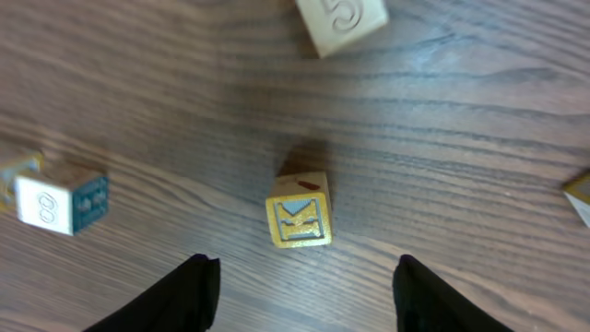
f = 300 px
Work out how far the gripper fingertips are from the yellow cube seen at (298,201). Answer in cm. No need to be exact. ~5 cm
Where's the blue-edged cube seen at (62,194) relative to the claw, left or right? left
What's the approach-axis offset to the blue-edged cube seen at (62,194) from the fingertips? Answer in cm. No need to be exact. ~7 cm
